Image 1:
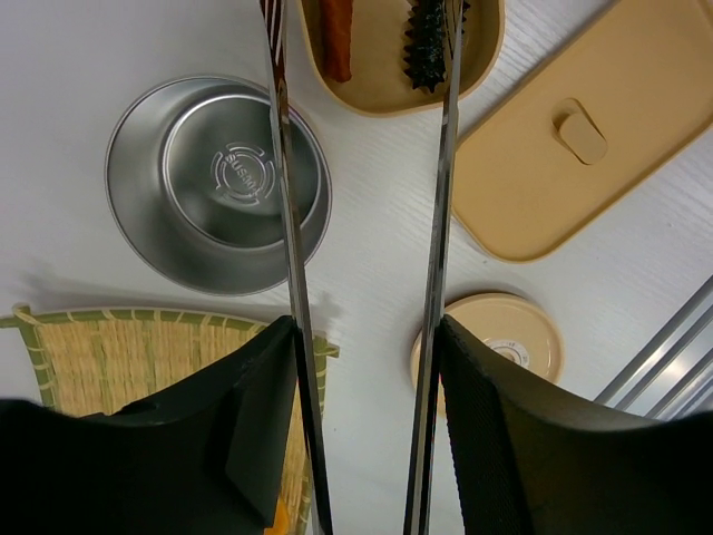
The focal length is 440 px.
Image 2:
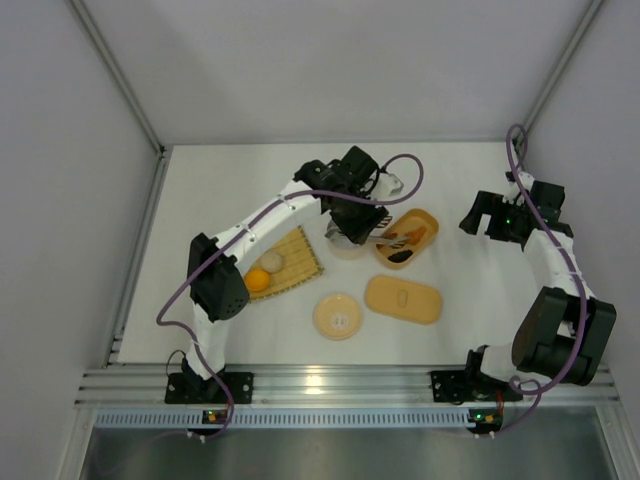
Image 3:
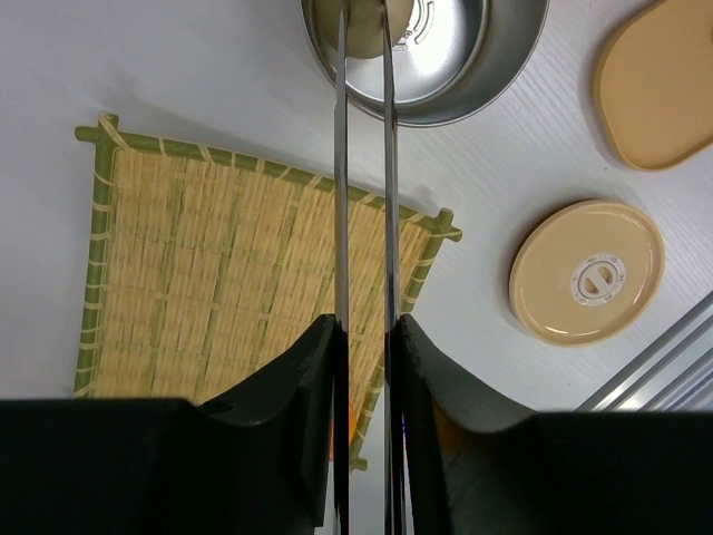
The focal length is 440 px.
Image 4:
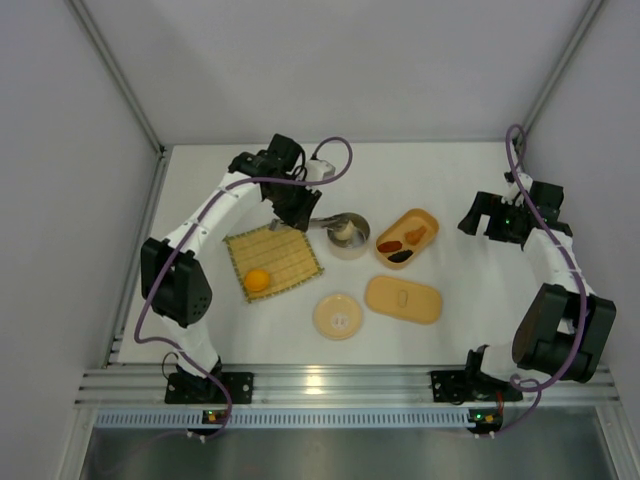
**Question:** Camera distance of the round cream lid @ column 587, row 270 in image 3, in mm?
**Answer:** 319

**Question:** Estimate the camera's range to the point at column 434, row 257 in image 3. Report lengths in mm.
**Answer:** 286

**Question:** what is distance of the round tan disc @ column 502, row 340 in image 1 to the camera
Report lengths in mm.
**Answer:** 324

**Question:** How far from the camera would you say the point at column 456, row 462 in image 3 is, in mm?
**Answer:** 51

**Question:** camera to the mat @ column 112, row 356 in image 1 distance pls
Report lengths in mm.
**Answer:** 317

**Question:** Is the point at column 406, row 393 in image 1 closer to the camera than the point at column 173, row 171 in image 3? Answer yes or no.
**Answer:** no

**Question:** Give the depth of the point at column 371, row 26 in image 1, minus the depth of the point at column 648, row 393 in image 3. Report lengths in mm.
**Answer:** -141

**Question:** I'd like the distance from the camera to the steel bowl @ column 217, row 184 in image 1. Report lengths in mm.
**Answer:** 278

